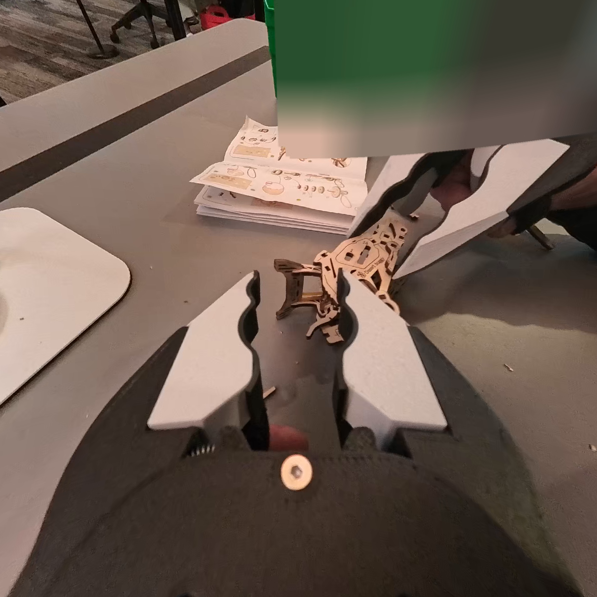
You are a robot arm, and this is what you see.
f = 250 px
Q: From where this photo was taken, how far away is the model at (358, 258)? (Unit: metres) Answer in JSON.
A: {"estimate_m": 0.160}
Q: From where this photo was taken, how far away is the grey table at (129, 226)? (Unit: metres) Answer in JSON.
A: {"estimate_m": 0.236}
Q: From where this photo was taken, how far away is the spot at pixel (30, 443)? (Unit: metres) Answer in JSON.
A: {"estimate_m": 0.147}
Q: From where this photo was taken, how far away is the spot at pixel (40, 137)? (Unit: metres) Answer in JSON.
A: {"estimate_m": 0.302}
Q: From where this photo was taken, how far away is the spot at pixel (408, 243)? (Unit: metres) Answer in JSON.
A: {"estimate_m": 0.237}
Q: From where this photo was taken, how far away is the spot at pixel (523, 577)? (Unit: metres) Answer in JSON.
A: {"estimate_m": 0.038}
